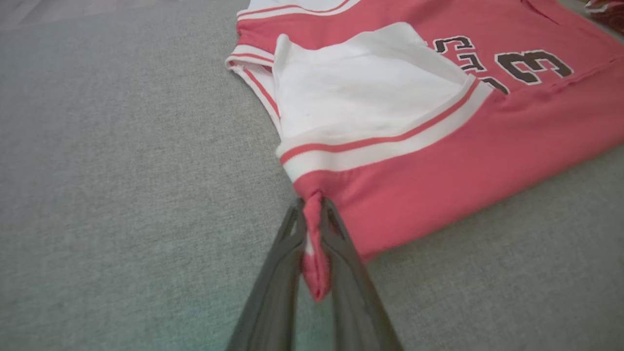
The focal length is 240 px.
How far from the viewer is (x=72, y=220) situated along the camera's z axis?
0.111 m

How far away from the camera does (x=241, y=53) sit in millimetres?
173

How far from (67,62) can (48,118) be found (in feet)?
0.236

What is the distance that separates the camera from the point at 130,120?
14.5 centimetres

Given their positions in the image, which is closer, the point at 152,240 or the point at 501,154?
the point at 152,240

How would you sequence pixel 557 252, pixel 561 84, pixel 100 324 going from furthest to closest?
1. pixel 561 84
2. pixel 557 252
3. pixel 100 324

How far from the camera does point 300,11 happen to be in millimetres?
205

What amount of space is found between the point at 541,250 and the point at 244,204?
0.519 feet

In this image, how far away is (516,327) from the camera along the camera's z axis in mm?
105

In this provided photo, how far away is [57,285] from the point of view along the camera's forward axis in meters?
0.097

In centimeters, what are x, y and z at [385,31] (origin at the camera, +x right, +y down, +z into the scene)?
(5.3, -11.2, 16.9)

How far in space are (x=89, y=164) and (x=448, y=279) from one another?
19.7 centimetres

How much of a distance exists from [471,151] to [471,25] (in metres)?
0.175

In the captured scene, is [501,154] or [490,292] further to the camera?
[501,154]

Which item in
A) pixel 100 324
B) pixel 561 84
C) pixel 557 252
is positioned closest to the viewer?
pixel 100 324

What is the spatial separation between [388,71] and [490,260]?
0.125m

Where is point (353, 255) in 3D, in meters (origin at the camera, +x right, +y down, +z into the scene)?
(0.013, 0.022, 0.074)

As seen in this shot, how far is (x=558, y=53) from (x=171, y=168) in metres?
0.337

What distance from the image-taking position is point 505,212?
130mm

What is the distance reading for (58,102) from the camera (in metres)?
0.153

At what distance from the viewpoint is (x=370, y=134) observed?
0.130 meters

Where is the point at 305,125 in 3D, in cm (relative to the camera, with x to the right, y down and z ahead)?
(-0.3, -3.4, 13.4)

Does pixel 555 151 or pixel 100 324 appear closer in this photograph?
pixel 100 324
